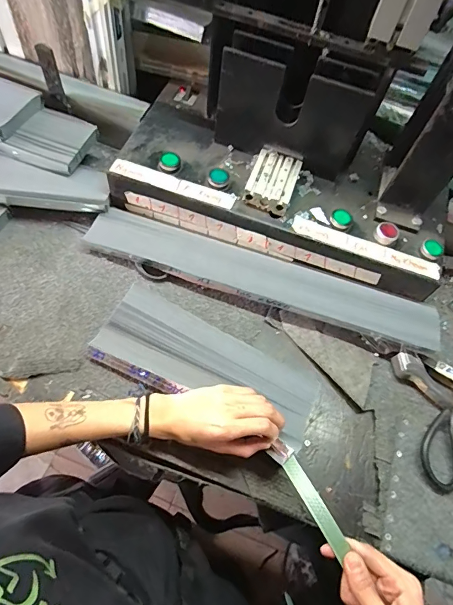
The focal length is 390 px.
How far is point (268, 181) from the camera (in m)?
0.515
